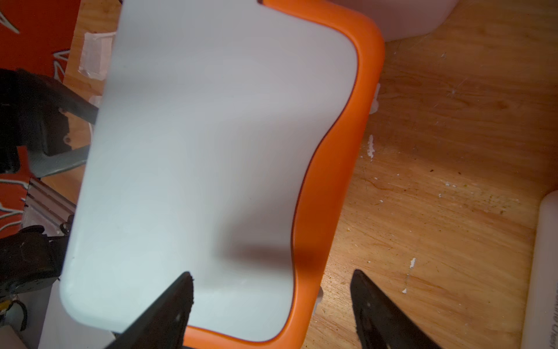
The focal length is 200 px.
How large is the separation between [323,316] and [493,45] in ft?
1.197

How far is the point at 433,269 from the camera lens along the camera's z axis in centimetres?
22.8

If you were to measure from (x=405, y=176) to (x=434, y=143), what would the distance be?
0.157 feet

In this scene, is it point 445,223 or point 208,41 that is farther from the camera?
point 445,223

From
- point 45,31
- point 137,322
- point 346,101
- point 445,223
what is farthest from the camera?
point 45,31

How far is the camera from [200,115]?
10.5cm

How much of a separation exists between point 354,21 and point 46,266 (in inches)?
20.89

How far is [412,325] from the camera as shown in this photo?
0.063 metres

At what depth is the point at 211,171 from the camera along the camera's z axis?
0.343 ft

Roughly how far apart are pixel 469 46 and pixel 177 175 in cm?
33.4

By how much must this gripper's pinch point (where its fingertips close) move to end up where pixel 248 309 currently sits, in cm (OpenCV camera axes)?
(-1.4, 1.9, 1.1)

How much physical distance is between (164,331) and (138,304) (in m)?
0.056

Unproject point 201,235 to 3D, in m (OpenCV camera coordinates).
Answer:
(-0.039, 0.033, 0.106)

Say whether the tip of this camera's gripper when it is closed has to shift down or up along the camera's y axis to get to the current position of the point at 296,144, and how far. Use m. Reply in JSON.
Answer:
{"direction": "up", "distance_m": 0.063}

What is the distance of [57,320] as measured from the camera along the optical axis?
461mm

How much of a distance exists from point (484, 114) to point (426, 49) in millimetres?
96

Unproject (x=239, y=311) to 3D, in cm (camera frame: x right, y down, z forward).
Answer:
(-1.9, 7.1, 10.7)

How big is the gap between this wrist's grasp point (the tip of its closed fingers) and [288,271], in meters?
0.011

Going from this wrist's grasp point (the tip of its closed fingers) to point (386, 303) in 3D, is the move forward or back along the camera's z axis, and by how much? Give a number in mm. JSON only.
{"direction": "back", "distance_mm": 23}

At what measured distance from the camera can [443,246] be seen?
22.6 cm

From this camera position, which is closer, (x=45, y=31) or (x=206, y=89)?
(x=206, y=89)

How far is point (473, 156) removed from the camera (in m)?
0.221

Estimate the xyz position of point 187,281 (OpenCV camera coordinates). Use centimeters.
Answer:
(-3.9, 4.7, 8.9)

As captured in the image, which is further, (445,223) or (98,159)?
(445,223)

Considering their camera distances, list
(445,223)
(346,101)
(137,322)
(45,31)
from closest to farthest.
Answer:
(137,322) → (346,101) → (445,223) → (45,31)

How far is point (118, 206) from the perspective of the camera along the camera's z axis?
112mm

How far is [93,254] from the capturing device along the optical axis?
0.114 metres
